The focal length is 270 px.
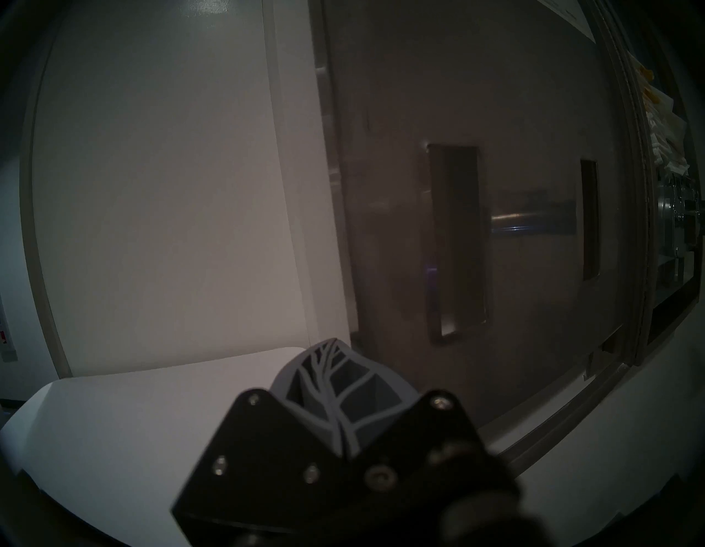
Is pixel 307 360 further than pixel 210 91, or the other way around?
pixel 210 91

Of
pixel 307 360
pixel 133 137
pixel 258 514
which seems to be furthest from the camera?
pixel 133 137

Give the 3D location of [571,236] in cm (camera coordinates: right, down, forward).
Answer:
(13.4, -2.3, 14.8)

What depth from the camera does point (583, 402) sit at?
190mm

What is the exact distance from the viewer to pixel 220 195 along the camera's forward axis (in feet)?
1.278

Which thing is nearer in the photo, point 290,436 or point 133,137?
point 290,436

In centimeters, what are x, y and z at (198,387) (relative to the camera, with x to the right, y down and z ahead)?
(-20.5, 15.0, 33.2)

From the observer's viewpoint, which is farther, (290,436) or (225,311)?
(225,311)

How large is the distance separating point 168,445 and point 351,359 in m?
0.261

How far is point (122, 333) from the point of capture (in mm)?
376

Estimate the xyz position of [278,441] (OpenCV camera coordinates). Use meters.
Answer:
(-0.018, 0.041, 0.063)

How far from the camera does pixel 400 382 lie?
0.089 meters

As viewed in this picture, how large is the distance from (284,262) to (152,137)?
0.277 m

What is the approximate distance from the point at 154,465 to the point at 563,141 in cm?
40.4

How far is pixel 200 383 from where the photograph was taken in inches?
13.45

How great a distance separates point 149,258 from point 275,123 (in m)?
0.281

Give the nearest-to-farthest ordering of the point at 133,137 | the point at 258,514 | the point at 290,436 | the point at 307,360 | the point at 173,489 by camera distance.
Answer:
1. the point at 258,514
2. the point at 290,436
3. the point at 307,360
4. the point at 173,489
5. the point at 133,137

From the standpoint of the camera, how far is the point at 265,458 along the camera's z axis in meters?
0.057

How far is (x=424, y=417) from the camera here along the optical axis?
0.070 m

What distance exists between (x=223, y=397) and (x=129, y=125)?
0.420 meters

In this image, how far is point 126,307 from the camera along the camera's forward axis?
373mm

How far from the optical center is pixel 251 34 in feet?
1.175

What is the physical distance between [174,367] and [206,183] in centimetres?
29.2
